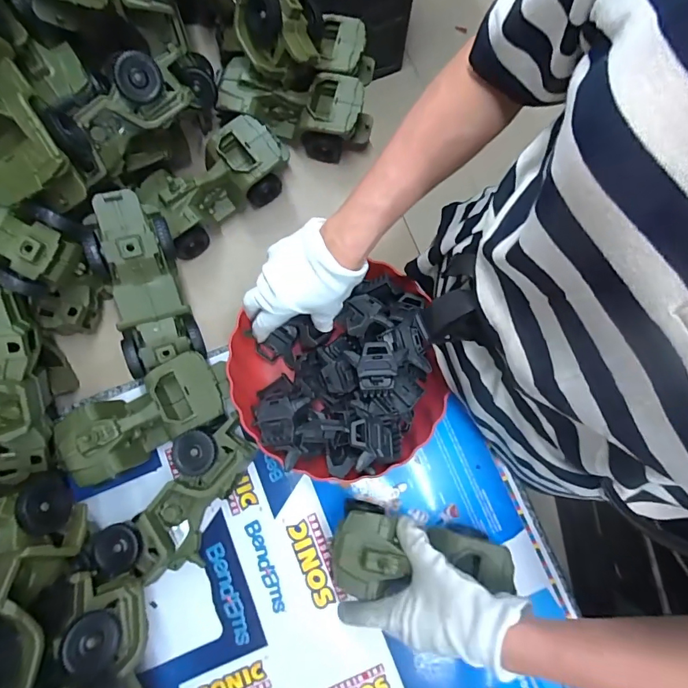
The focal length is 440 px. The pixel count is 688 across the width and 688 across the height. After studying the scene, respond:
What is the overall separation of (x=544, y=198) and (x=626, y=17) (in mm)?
79

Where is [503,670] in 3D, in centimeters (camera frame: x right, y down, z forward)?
(12.9, 26.3, 35.2)

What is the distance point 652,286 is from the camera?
183 millimetres

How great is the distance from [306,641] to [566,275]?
0.46 meters

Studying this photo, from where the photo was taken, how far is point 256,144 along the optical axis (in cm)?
50.3

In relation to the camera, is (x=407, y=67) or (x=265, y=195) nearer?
(x=265, y=195)

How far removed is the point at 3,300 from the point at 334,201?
384mm

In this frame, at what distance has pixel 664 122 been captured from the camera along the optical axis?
160 millimetres

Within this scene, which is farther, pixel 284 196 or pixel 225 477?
pixel 284 196

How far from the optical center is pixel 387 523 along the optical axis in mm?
436

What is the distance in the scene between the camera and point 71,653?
0.35 m

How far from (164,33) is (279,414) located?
443mm

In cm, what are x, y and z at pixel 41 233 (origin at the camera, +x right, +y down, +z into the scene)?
(-27.4, -10.0, 39.5)

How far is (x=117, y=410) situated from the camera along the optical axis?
47.6 centimetres

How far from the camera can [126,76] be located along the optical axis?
1.399 ft

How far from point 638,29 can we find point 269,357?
42.7 cm

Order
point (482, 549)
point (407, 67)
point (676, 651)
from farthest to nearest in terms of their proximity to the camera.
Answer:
point (407, 67) → point (482, 549) → point (676, 651)

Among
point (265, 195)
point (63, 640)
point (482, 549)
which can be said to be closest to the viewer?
point (63, 640)

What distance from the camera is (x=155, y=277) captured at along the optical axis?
0.46 meters

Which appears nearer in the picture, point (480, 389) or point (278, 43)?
point (480, 389)

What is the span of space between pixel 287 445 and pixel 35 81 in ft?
1.50

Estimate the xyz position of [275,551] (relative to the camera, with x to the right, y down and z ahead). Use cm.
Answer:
(-7.7, 23.4, 49.1)

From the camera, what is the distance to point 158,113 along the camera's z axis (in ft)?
1.50
